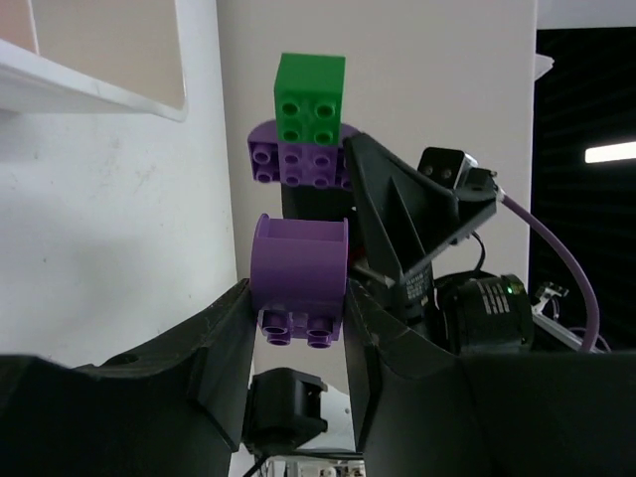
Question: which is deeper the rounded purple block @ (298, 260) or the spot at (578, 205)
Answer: spot at (578, 205)

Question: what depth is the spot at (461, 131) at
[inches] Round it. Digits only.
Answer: 27

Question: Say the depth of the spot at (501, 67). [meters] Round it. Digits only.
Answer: 0.68

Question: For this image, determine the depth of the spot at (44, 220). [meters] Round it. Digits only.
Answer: 0.24

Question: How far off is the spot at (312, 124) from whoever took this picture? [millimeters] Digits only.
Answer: 186

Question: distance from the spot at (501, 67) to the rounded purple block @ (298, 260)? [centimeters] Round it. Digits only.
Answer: 71

